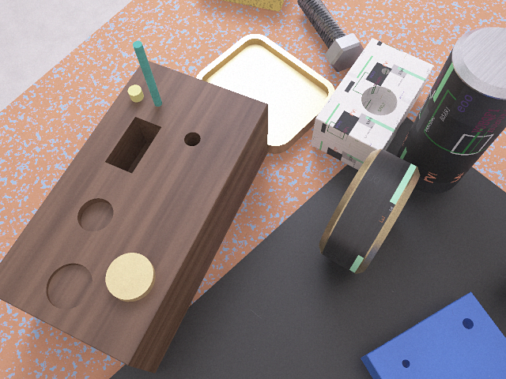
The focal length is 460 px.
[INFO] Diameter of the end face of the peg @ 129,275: 2.8 cm
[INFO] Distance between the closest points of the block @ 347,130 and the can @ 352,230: 0.7 cm
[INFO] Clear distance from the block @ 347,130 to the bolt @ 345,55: 0.7 cm
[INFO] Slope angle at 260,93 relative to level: 0 degrees
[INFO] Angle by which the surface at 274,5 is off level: 89 degrees
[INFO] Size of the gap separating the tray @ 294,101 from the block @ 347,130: 0.4 cm
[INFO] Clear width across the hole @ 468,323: 0.7 cm
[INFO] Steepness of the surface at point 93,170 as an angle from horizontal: 0 degrees
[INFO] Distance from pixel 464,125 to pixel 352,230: 9.5 cm
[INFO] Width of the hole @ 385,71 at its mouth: 0.7 cm
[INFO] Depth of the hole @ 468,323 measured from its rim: 0.9 cm
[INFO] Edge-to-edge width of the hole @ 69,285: 2.8 cm
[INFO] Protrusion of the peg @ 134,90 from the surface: 0.8 cm
